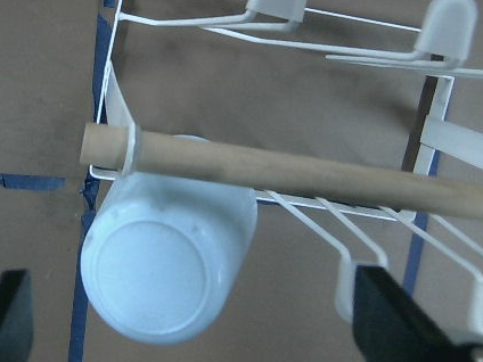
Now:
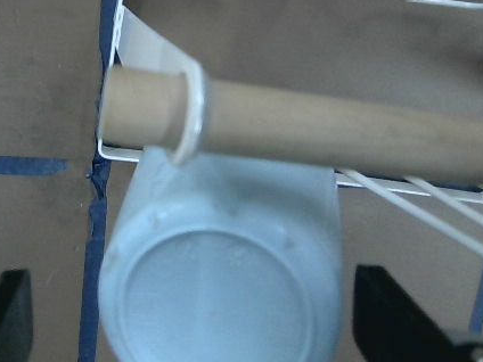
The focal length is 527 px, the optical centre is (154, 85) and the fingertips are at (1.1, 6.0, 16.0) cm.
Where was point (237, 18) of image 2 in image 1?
[199, 71]
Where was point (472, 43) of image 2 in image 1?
[386, 92]
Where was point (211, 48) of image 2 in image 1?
[179, 92]
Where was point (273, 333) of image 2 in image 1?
[186, 285]
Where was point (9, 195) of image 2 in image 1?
[19, 205]
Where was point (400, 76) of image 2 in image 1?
[329, 117]
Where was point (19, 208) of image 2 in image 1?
[27, 216]
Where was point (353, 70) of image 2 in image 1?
[291, 111]
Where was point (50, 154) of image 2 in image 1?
[52, 173]
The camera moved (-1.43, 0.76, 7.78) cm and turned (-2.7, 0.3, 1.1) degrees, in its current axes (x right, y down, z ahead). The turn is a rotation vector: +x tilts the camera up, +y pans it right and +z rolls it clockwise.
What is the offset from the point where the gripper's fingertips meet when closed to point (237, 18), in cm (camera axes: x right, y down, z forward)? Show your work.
In image 1: (199, 71)
Lens distortion: small
Corrected for the turn = (199, 71) rotated by (2.7, -0.3, -1.1) degrees = (196, 45)
Disparity in x = 196 - 237 = -41 px
Pixels from centre = 196 - 154 = 42 px
Depth = (focal length × move right - pixels from centre × move ahead) / disparity = (527 × (-1.43) - 42 × 7.78) / (-41) = (-753.61 - 326.76) / (-41) = -1080.37 / (-41) = 26.4 cm
Right of the camera = (x - centre x) × depth / focal length = (237 - 154) × 26.4 / 527 = 4.2 cm
Down from the camera = (y - centre y) × depth / focal length = (18 - 85) × 26.4 / 527 = -3.4 cm
Offset = (right, down, depth) - fingertips = (4.2, -3.4, 26.4) - (1.1, 6.0, 16.0) = (3.1, -9.4, 10.4) cm
If I closed now, would that point be between the fingertips? no
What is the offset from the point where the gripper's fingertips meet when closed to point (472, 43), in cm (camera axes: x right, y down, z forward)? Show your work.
In image 1: (386, 92)
Lens distortion: small
Corrected for the turn = (386, 92) rotated by (2.7, -0.3, -1.1) degrees = (383, 63)
Disparity in x = 383 - 472 = -89 px
Pixels from centre = 383 - 154 = 229 px
Depth = (focal length × move right - pixels from centre × move ahead) / disparity = (527 × (-1.43) - 229 × 7.78) / (-89) = (-753.61 - 1781.62) / (-89) = -2535.23 / (-89) = 28.5 cm
Right of the camera = (x - centre x) × depth / focal length = (472 - 154) × 28.5 / 527 = 17.2 cm
Down from the camera = (y - centre y) × depth / focal length = (43 - 85) × 28.5 / 527 = -2.3 cm
Offset = (right, down, depth) - fingertips = (17.2, -2.3, 28.5) - (1.1, 6.0, 16.0) = (16.1, -8.3, 12.5) cm
If I closed now, would that point be between the fingertips? no
